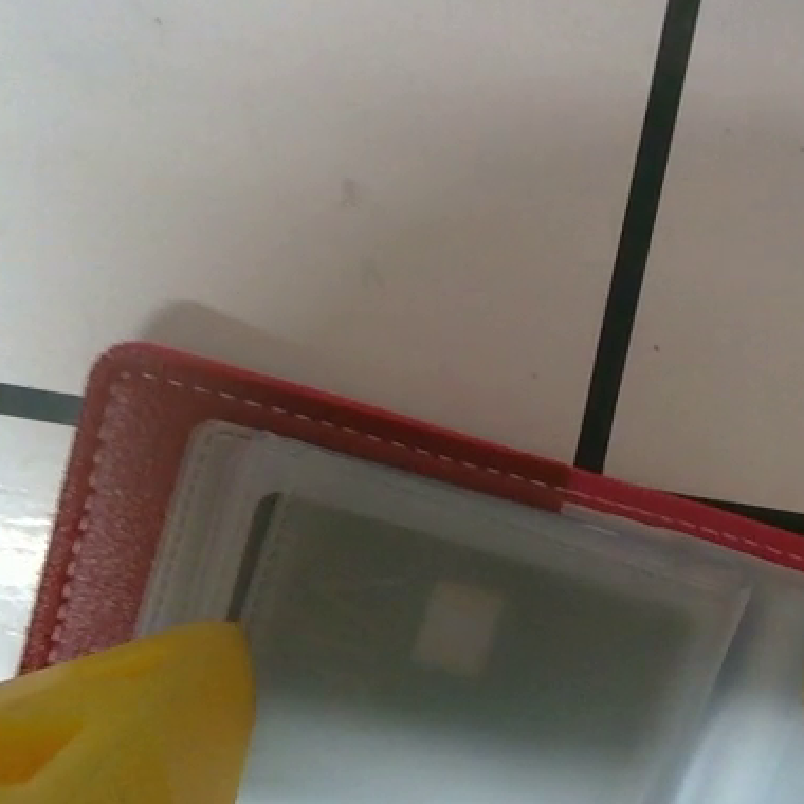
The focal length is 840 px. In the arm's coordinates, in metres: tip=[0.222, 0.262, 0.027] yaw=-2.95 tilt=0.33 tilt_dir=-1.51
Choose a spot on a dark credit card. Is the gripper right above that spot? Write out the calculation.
Dark credit card: at (468, 612)
Spot straight below the gripper: (524, 631)
Offset right in the picture ≈ -0.007 m
Offset up in the picture ≈ 0.002 m
Picture right, in the arm's axes = (cos(yaw), sin(yaw)) = (cos(-2.95), sin(-2.95)) = (-0.982, -0.190)
Picture up, in the arm's axes = (-sin(yaw), cos(yaw)) = (0.190, -0.982)
Move = offset right × picture right + offset up × picture up = -0.007 × (-0.982, -0.190) + 0.002 × (0.190, -0.982) = (0.007, -0.001) m
New position = tip + move = (0.222, 0.262) + (0.007, -0.001) = (0.229, 0.261) m
Distance to move = √(0.007² + (-0.001)²) = 0.007 m
Lined up (within 0.02 m)? 0.007 < 0.02, so yes
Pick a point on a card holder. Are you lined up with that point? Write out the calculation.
Card holder: at (362, 432)
Spot straight below the gripper: (524, 631)
Offset right in the picture ≈ -0.019 m
Offset up in the picture ≈ 0.024 m
Picture right, in the arm's axes = (cos(yaw), sin(yaw)) = (cos(-2.95), sin(-2.95)) = (-0.982, -0.190)
Picture up, in the arm's axes = (-sin(yaw), cos(yaw)) = (0.190, -0.982)
Move = offset right × picture right + offset up × picture up = -0.019 × (-0.982, -0.190) + 0.024 × (0.190, -0.982) = (0.023, -0.020) m
New position = tip + move = (0.222, 0.262) + (0.023, -0.020) = (0.245, 0.242) m
Distance to move = √(0.023² + (-0.020)²) = 0.030 m
Lined up (within 0.02 m)? 0.030 ≥ 0.02, so no
